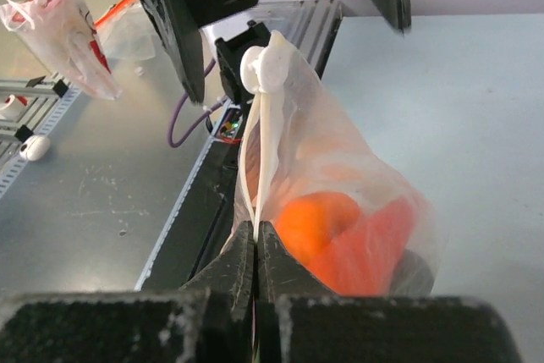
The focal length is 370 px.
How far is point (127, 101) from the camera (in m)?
0.673
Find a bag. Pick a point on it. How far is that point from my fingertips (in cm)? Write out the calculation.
Where the fingertips would meet: at (257, 227), depth ≈ 14.9 cm
Bag: at (45, 14), depth ≈ 56.1 cm
Ahead = object depth − fingertip depth = 56.1 − 14.9 = 41.2 cm
Right of the fingertips ≈ -33.2 cm
Down from the fingertips ≈ -28.4 cm
Straight-line distance = √(ahead² + right² + down²) = √(41.2² + (-33.2)² + (-28.4)²) = 60.1 cm
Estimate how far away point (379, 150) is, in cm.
48.3
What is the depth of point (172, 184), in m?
0.536
